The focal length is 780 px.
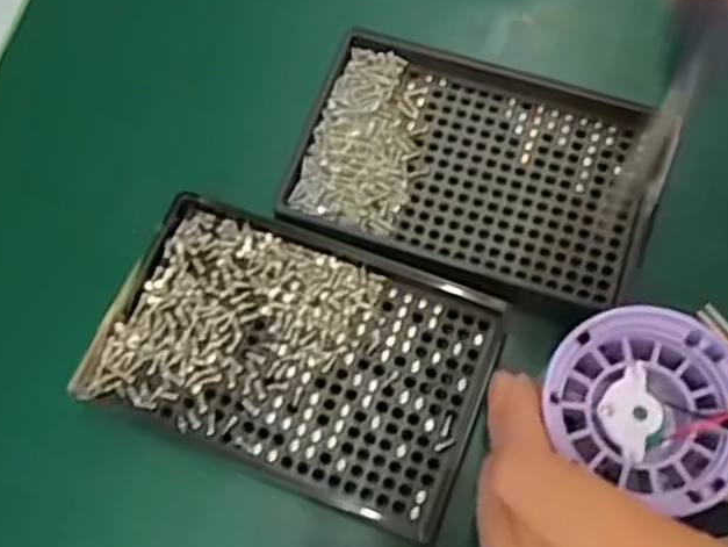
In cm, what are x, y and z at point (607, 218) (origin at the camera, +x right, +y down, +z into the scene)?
(9.5, -2.1, 30.5)

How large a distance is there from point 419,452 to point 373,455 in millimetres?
17

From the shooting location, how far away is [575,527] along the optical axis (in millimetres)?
202

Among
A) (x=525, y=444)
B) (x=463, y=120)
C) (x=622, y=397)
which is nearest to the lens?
(x=525, y=444)

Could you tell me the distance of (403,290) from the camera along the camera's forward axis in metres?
0.30

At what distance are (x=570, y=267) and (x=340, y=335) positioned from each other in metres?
0.09

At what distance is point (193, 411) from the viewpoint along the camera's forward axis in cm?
28.4

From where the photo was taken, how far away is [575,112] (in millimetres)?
320

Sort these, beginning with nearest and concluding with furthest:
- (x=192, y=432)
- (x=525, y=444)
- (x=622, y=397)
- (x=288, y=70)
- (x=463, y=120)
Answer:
(x=525, y=444), (x=622, y=397), (x=192, y=432), (x=463, y=120), (x=288, y=70)

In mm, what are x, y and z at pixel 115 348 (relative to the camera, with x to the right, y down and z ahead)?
(-92, 28, 292)

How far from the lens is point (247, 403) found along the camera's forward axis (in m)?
0.28

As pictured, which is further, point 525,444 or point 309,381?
point 309,381

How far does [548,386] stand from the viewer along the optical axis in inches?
9.55

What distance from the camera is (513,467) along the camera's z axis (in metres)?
0.22

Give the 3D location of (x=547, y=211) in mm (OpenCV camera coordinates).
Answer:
(72, -24, 307)

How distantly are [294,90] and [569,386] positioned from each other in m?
0.37

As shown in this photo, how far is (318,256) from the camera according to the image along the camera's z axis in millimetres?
300

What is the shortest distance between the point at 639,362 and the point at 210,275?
0.521 feet

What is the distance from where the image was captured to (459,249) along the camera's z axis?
0.30m

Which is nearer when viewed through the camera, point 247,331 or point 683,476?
point 683,476

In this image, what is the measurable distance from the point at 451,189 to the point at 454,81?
0.163 ft

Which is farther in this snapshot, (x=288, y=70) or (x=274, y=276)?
(x=288, y=70)

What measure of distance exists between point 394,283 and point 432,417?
0.05m
